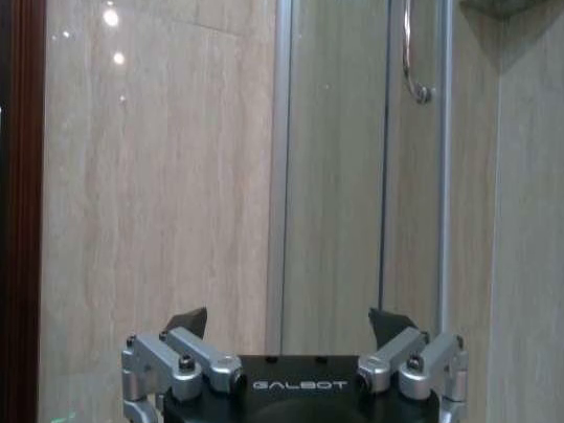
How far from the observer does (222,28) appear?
80.9 centimetres

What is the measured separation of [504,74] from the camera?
1190 millimetres

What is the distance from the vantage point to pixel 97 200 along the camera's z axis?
28.14 inches

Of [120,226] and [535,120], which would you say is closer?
[120,226]

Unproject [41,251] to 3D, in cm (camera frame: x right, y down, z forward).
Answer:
(-48.2, 6.0, 66.6)

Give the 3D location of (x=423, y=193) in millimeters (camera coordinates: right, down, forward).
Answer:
(204, -20, 497)

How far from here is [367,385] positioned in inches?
5.27

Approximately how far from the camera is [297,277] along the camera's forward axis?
33.19 inches

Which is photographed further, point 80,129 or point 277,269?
point 277,269

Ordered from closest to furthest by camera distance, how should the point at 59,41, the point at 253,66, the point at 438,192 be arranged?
the point at 438,192 → the point at 59,41 → the point at 253,66

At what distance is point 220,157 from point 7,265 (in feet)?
1.50

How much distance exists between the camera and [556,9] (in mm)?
1066

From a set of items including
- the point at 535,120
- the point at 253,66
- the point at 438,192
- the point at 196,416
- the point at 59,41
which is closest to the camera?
the point at 196,416

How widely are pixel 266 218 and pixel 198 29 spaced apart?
376 mm

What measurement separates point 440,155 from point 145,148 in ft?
1.94

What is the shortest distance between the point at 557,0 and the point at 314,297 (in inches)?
41.09

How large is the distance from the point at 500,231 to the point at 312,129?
789 millimetres

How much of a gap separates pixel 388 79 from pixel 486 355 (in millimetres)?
1006

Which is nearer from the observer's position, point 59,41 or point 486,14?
point 59,41

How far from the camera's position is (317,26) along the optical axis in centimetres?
82.5

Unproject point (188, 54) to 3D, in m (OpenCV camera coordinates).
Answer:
(-0.216, -0.273, 0.781)

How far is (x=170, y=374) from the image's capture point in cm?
13.5

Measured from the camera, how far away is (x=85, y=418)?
0.72m
